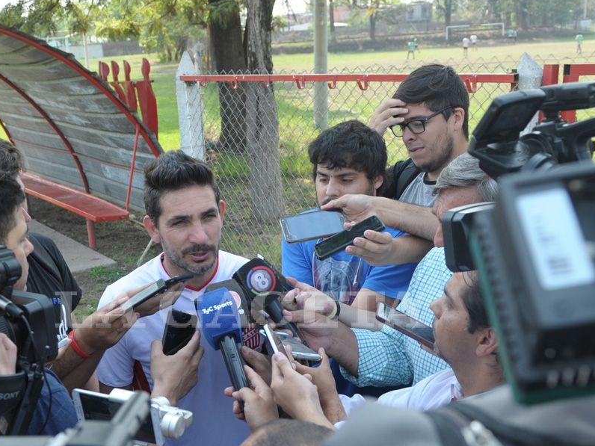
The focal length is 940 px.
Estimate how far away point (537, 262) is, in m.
0.88
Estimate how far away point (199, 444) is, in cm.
216.2
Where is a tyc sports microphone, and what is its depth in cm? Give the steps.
Position in the image: (223, 329)
Edges: (212, 290), (241, 388)
Span in the image = √((241 - 212)² + (388 - 290)²) = 102 px
Real span ≈ 21.0 cm
Depth = focal length · real span / span in the image = 940 · 21.0 / 102 = 193.5 cm
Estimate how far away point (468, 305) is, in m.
1.71
